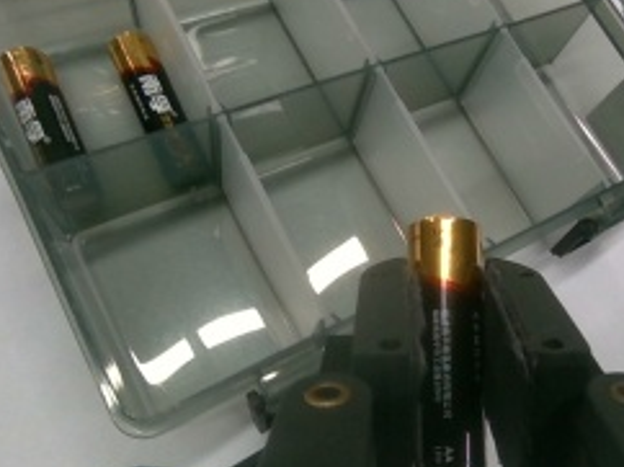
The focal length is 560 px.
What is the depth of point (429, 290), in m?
0.092
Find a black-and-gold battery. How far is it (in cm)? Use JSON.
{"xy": [150, 91], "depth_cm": 16.8}
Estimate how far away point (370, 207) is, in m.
0.193
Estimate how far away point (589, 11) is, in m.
0.201
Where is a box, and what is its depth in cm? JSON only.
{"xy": [447, 47], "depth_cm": 17.4}
